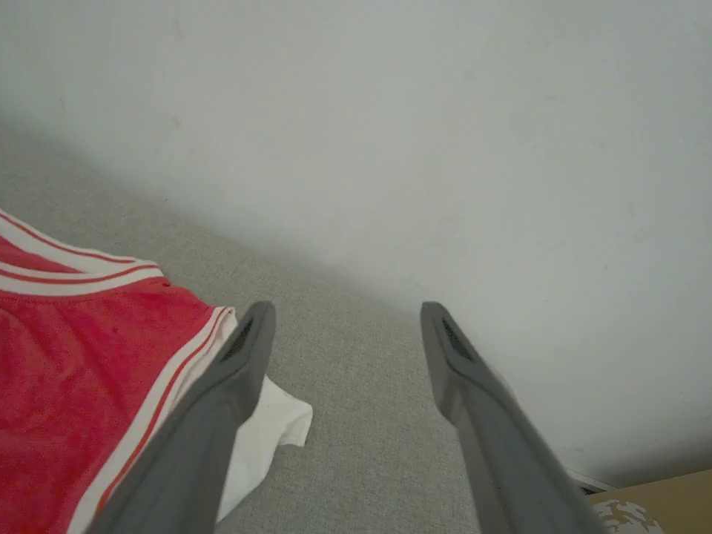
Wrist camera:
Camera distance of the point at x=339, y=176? 37.9 centimeters.
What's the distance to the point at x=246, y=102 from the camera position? 34.3 centimeters.
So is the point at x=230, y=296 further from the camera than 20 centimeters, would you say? Yes.
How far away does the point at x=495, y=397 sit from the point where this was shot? 7.6 centimeters.
